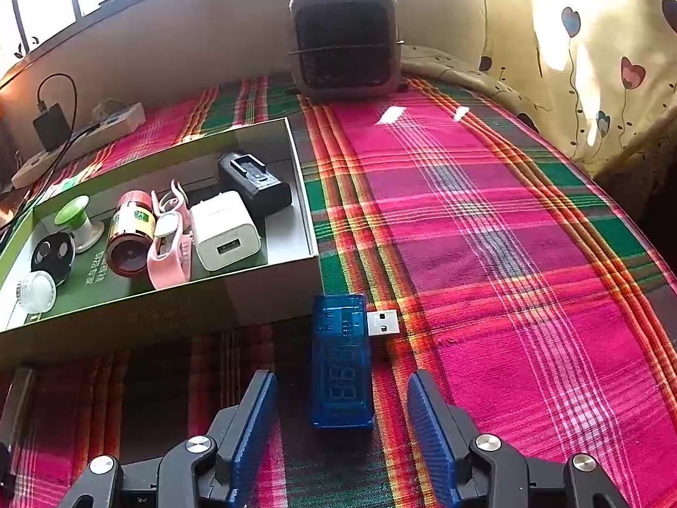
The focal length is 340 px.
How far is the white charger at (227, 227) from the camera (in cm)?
17.0
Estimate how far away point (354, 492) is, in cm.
10.4
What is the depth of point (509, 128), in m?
0.28
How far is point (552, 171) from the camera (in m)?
0.22
